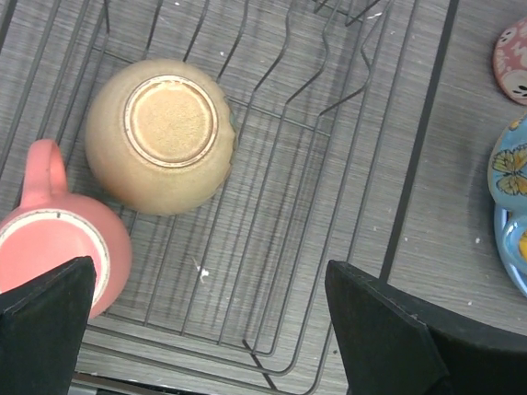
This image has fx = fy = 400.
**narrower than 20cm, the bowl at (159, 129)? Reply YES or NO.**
YES

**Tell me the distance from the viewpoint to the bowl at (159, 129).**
24.7cm

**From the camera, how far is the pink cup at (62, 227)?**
19.3cm

